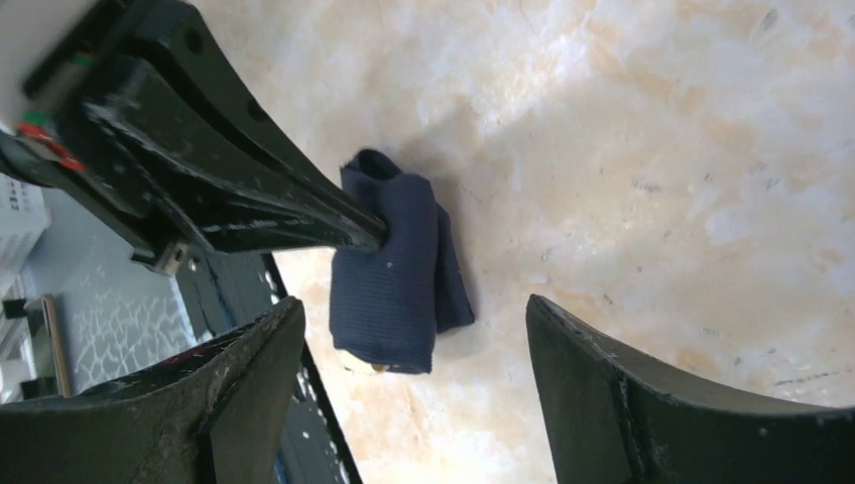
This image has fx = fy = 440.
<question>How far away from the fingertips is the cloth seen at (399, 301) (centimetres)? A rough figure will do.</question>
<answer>5cm</answer>
